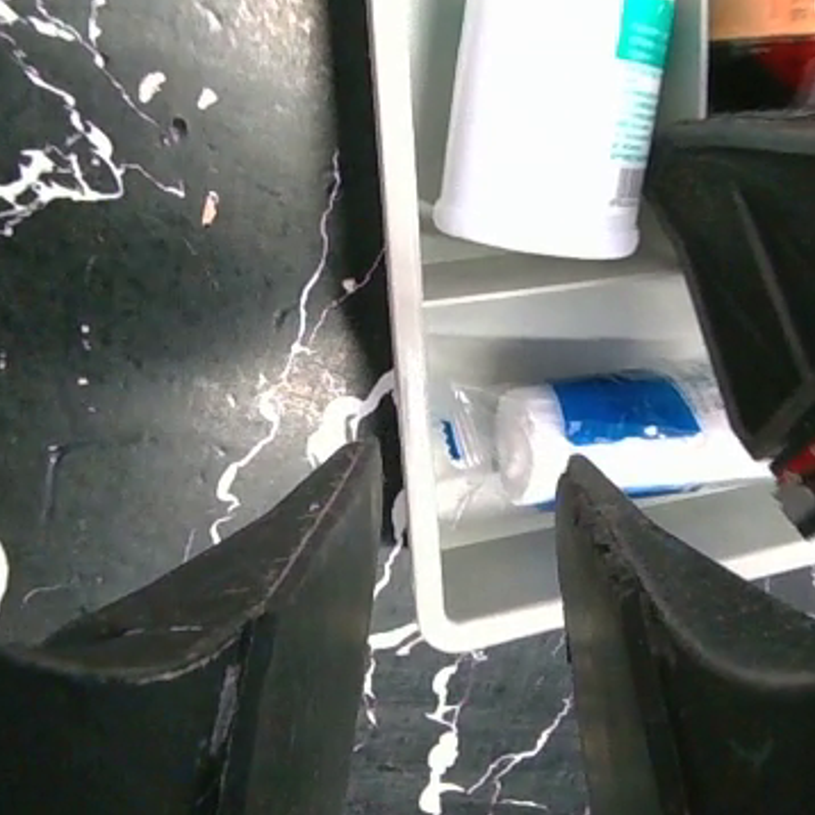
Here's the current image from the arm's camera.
**Question:** Along the gripper's pointing direction, would the blue-and-white roll at 618,426 lie beyond a 10 centimeters advance?
**Answer:** no

**Question:** Compared with the jaws, is the blue-and-white roll at 618,426 on the left or the right?
**Answer:** right

